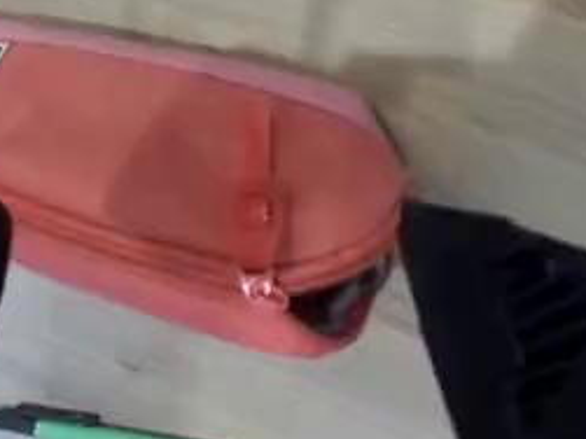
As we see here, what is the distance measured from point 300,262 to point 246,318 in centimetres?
2.6

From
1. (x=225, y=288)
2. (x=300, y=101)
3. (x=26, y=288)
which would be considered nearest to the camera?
(x=225, y=288)

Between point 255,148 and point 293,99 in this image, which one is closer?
point 255,148

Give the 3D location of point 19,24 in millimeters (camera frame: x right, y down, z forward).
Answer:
(-109, -78, 327)

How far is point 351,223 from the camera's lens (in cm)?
26.9

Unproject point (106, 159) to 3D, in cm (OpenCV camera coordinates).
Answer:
(-6.2, -2.0, 27.6)

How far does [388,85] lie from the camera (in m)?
0.317

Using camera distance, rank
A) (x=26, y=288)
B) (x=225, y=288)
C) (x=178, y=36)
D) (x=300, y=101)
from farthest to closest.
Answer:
(x=26, y=288) → (x=178, y=36) → (x=300, y=101) → (x=225, y=288)

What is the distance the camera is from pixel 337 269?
265 millimetres

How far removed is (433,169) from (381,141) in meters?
0.031

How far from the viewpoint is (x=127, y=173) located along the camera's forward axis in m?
0.275

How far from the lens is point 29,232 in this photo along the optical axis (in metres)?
0.279

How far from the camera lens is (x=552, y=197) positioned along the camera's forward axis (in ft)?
1.041

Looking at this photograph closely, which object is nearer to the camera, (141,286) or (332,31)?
(141,286)

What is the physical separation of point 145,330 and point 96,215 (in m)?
0.122

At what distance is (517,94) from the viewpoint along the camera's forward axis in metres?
0.307

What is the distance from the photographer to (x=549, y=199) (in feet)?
1.043

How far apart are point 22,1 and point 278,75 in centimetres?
11.7

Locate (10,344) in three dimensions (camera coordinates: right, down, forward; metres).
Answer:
(-0.137, 0.061, 0.407)

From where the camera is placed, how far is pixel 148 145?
27.9cm

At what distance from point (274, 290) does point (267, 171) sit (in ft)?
0.125

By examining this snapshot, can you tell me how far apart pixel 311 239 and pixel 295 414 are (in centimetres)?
13.7

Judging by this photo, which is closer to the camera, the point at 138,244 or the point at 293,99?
the point at 138,244
